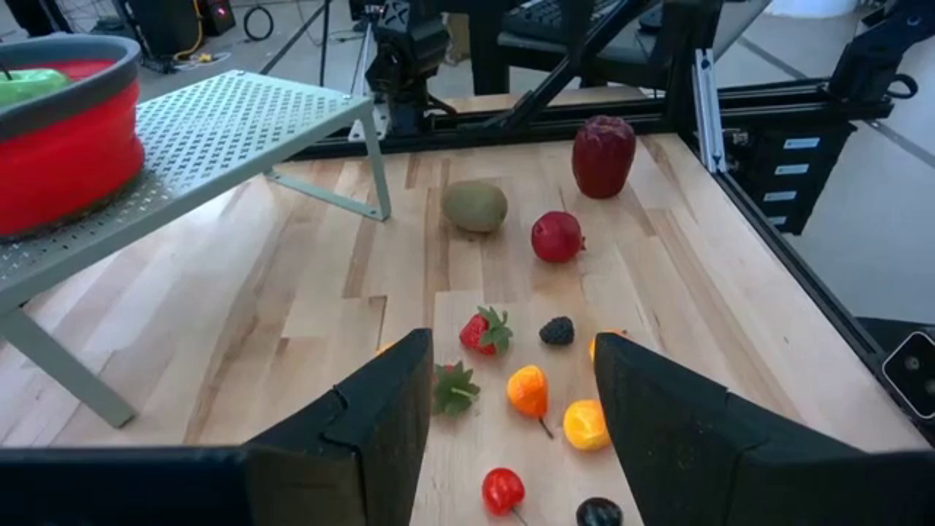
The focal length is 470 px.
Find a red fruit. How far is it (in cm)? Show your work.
Pixel: (605, 139)
Edges: (604, 116), (604, 197)
Size in pixels = 197 − 116 = 81 px
Physical size ≈ 8.6 cm
Distance = focal length × physical size / size in pixels = 470 × 8.6 / 81 = 49.9 cm
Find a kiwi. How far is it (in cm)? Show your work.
Pixel: (475, 206)
Edges: (443, 206), (507, 206)
Size in pixels = 507 − 443 = 64 px
Physical size ≈ 6.5 cm
Distance = focal length × physical size / size in pixels = 470 × 6.5 / 64 = 47.7 cm
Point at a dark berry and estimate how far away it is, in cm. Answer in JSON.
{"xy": [557, 335], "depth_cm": 36.5}
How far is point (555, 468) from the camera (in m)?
0.299
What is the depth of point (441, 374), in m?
0.321
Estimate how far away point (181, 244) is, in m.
0.516
